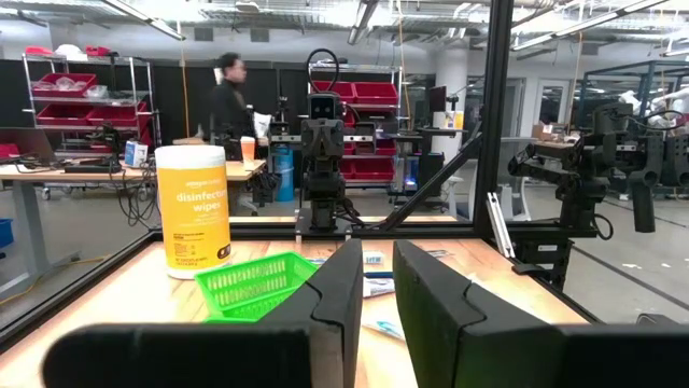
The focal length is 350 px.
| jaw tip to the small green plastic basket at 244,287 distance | 16.2 inches |
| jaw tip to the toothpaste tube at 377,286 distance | 17.6 inches |
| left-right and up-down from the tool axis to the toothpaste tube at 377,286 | right: 1.4 inches, down: 10.1 inches |
